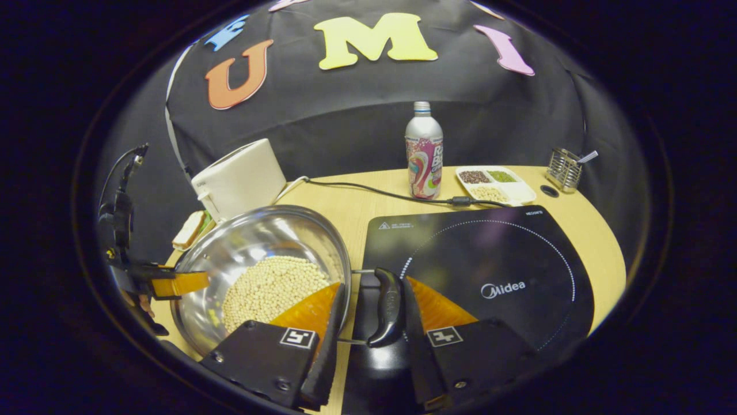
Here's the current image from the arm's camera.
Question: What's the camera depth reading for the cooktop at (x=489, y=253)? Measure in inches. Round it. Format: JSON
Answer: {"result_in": 6}

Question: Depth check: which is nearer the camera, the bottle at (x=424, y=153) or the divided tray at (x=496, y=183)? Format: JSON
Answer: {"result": "bottle"}

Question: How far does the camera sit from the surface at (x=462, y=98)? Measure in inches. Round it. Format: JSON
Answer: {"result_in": 16}

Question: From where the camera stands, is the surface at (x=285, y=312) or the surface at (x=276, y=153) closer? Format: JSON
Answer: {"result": "surface at (x=285, y=312)"}

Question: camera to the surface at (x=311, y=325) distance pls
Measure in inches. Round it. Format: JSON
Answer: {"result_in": 3}

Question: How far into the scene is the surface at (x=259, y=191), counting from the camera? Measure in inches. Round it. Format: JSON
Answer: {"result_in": 14}

